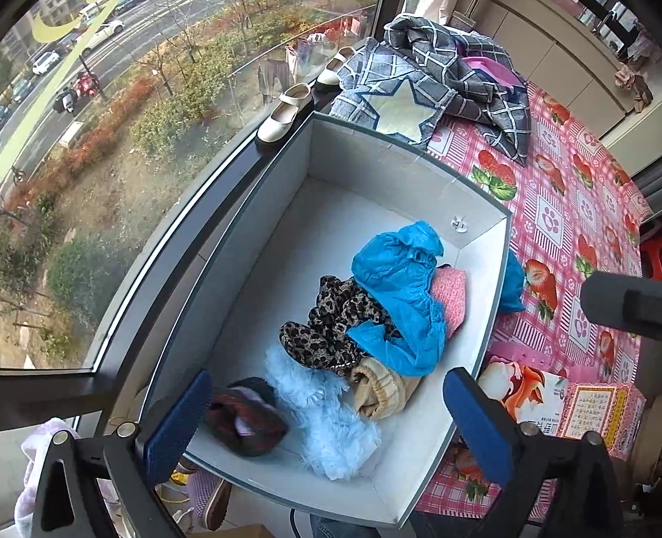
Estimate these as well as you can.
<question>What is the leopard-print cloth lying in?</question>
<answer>A large open grey box</answer>
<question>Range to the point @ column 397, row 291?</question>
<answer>0.229 m</answer>
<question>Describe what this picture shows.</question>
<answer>Two dark gripper jaws reach toward a large open grey box holding a few crumpled cloths and a fluffy light blue item, set between a window overlooking a road and a table with a strawberry-patterned cover.</answer>
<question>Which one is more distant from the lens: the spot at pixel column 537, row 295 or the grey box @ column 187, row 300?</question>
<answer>The spot at pixel column 537, row 295</answer>
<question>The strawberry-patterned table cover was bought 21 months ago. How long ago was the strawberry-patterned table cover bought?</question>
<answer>It was bought 21 months ago.</answer>
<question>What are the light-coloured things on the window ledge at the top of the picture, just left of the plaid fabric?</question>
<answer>A pair of shoes</answer>
